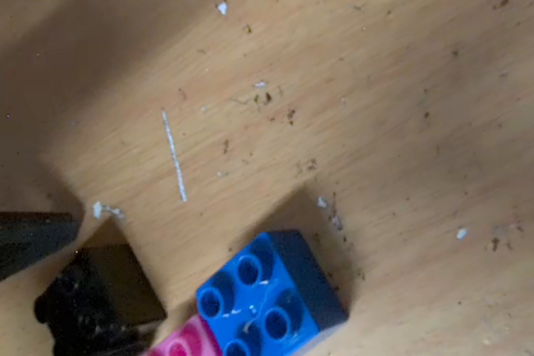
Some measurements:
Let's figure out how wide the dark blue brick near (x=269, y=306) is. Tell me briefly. A grasp on the dark blue brick near (x=269, y=306) requires a jaw opening of about 3.5cm.
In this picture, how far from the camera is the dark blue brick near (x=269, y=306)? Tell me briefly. From where the picture was taken, the dark blue brick near (x=269, y=306) is about 15.4cm away.
